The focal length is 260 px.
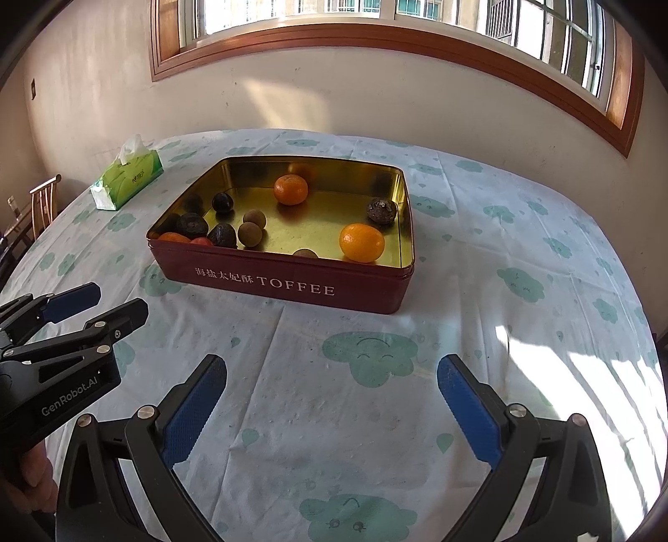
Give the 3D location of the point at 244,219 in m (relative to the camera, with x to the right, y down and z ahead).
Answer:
(-0.091, -0.067, 0.252)

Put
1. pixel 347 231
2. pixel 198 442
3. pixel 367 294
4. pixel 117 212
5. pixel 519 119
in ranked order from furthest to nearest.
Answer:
pixel 519 119 > pixel 117 212 > pixel 347 231 > pixel 367 294 > pixel 198 442

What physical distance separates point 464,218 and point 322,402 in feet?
0.935

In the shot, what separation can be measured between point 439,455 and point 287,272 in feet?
0.546

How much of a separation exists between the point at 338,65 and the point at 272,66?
179 millimetres

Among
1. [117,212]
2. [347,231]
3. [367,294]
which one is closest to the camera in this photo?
[367,294]

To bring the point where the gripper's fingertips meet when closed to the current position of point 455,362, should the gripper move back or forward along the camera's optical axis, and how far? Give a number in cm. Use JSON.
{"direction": "back", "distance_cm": 3.4}

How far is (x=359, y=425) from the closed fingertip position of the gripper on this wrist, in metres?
0.060

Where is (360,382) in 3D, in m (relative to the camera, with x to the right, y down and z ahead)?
(0.020, 0.069, 0.167)

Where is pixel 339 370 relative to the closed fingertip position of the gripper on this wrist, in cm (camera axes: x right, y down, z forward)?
(0.4, 2.5, 4.3)

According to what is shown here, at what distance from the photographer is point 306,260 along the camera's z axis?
0.568ft

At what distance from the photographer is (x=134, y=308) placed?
124 millimetres

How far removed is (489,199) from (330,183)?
0.260 metres

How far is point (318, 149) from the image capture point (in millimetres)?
438

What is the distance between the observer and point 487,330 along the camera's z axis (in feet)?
0.627

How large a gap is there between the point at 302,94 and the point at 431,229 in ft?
1.771

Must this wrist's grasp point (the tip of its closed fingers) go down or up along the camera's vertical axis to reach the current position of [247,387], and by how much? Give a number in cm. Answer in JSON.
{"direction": "down", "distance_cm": 3.6}

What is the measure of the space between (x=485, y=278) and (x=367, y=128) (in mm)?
523

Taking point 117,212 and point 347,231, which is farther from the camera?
point 117,212

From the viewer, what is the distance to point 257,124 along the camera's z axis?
2.065 feet

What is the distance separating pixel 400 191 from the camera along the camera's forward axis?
0.269 meters

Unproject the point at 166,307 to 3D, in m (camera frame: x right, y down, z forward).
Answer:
(-0.152, 0.022, 0.201)

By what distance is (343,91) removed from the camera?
0.509 m

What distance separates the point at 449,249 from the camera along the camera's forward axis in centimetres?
25.8

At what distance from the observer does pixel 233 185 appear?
32.6cm

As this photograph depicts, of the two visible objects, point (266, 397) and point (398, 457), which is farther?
point (266, 397)
